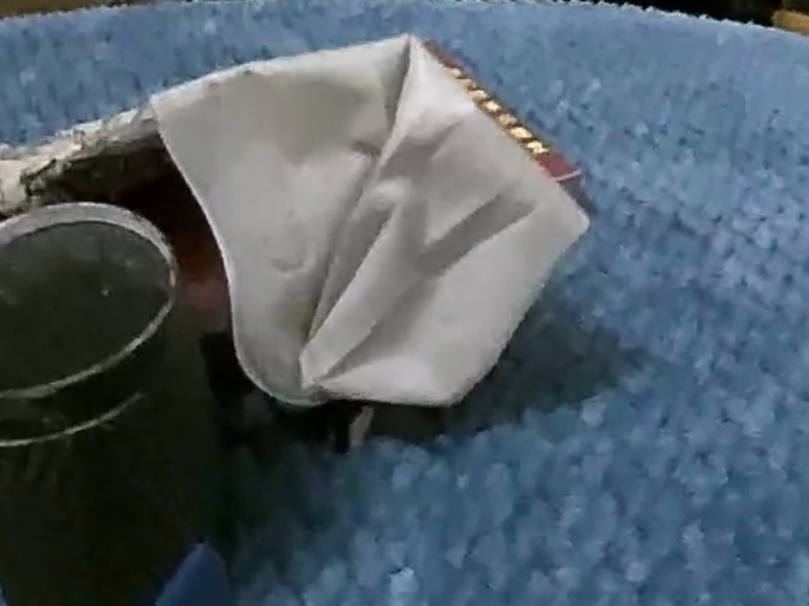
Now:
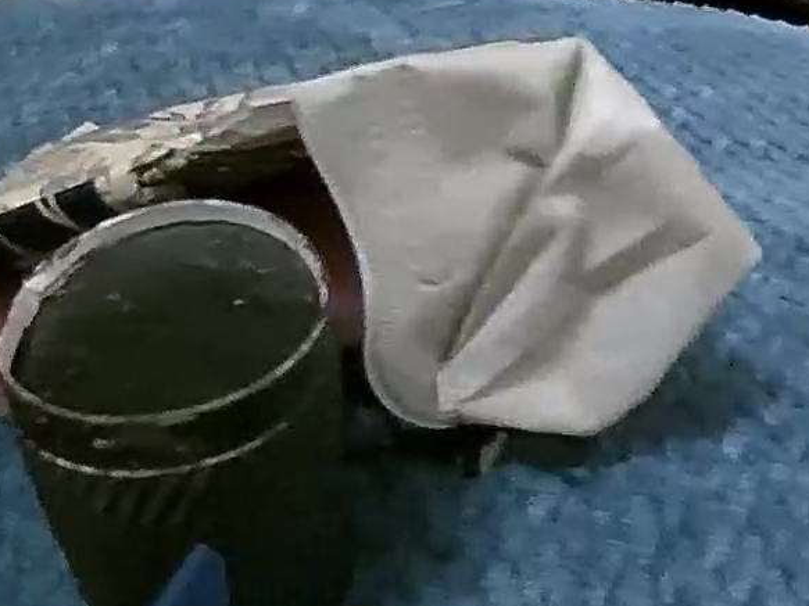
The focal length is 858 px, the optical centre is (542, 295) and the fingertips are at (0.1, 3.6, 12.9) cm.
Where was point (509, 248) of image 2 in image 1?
[350, 231]
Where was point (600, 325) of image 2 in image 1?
[443, 299]
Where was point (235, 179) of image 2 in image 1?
[115, 184]
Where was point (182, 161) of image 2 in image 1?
[61, 169]
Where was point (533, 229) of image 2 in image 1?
[370, 212]
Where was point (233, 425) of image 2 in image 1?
[93, 398]
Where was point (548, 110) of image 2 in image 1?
[380, 101]
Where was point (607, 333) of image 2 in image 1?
[449, 306]
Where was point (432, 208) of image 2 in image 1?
[282, 199]
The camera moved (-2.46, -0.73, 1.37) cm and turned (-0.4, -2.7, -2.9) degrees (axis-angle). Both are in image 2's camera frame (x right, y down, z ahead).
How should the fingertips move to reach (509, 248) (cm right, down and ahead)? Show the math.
Same point in image 1: (350, 231)
Lens distortion: small
Without the rotation = (350, 231) rotated by (0.4, 2.7, 2.9) degrees = (396, 217)
Parallax in x = 396 - 509 = -113 px
Pixels from centre = 396 - 542 = -146 px
Depth = (focal length * move right - pixels from centre * move ahead) / parallax = (858 * (-2.46) - (-146) * 1.37) / (-113) = (-2110.68 - (-200.02)) / (-113) = -1910.66 / (-113) = 16.9 cm
Right of the camera = (x - centre x) * depth / focal length = (509 - 542) * 16.9 / 858 = -0.6 cm
Down from the camera = (y - centre y) * depth / focal length = (248 - 295) * 16.9 / 858 = -0.9 cm
From the fingertips = (right, down, depth) - fingertips = (-0.6, -0.9, 16.9) - (0.1, 3.6, 12.9) = (-0.7, -4.5, 4.0) cm
Between the fingers? no
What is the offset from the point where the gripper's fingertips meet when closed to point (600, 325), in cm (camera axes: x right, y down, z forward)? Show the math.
Same point in image 1: (443, 299)
Lens distortion: small
Without the rotation = (443, 299) rotated by (0.4, 2.7, 2.9) degrees = (484, 289)
Parallax in x = 484 - 600 = -116 px
Pixels from centre = 484 - 542 = -58 px
Depth = (focal length * move right - pixels from centre * move ahead) / parallax = (858 * (-2.46) - (-58) * 1.37) / (-116) = (-2110.68 - (-79.46)) / (-116) = -2031.22 / (-116) = 17.5 cm
Right of the camera = (x - centre x) * depth / focal length = (600 - 542) * 17.5 / 858 = 1.2 cm
Down from the camera = (y - centre y) * depth / focal length = (325 - 295) * 17.5 / 858 = 0.6 cm
From the fingertips = (right, down, depth) - fingertips = (1.2, 0.6, 17.5) - (0.1, 3.6, 12.9) = (1.1, -3.0, 4.6) cm
Between the fingers? no
